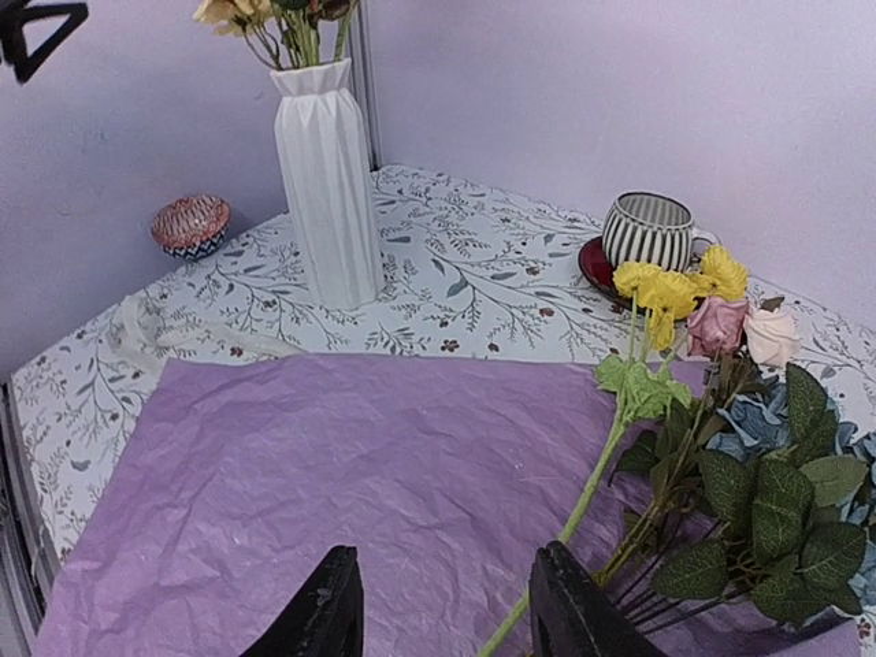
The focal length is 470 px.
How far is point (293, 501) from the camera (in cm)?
29.6
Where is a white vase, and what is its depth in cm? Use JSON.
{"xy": [320, 126], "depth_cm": 35.1}
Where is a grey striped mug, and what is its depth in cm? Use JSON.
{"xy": [649, 226], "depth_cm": 41.6}
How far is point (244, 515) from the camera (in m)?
0.285
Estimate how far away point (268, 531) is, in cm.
27.7
